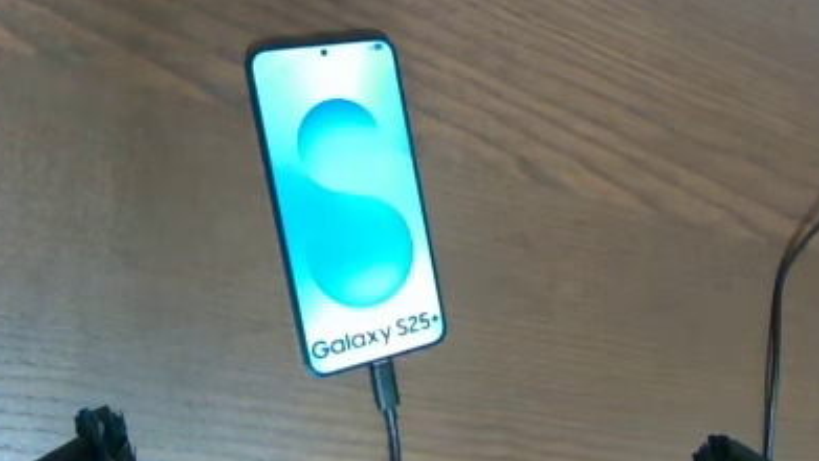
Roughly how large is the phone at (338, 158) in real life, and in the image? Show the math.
True size ~ 15.9 cm
Opposite edges: (316, 36), (376, 359)
Size in the image = sqrt((376 - 316)**2 + (359 - 36)**2) = 329 px
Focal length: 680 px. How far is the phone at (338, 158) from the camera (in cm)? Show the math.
Depth = focal length * true size / size in the image = 680 * 15.9 / 329 = 32.9 cm
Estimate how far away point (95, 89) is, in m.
0.290
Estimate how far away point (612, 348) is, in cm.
40.8
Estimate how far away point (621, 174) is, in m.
0.412
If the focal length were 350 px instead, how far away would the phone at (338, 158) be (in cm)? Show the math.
Depth = focal length * true size / size in the image = 350 * 15.9 / 329 = 16.9 cm
